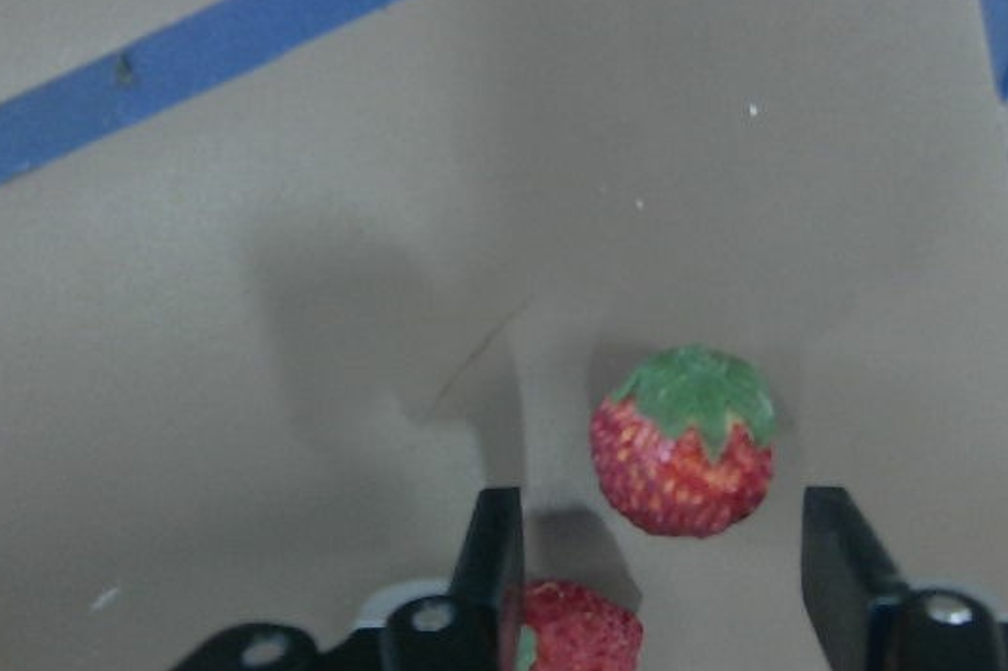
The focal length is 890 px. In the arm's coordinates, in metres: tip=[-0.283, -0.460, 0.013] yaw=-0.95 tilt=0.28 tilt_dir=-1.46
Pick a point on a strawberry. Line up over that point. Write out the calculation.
Strawberry: at (683, 455)
Where the gripper would land: (642, 491)
Offset right in the picture ≈ -0.001 m
Offset up in the picture ≈ 0.023 m
Picture right, in the arm's axes = (cos(yaw), sin(yaw)) = (cos(-0.95), sin(-0.95)) = (0.582, -0.813)
Picture up, in the arm's axes = (-sin(yaw), cos(yaw)) = (0.813, 0.582)
Move = offset right · picture right + offset up · picture up = -0.001 · (0.582, -0.813) + 0.023 · (0.813, 0.582) = (0.018, 0.014) m
Target = tip + move = (-0.283, -0.460) + (0.018, 0.014) = (-0.265, -0.446) m
Length of the move = √(0.018² + 0.014²) = 0.023 m
Lined up before the move (within 0.02 m)? 0.023 ≥ 0.02, so no
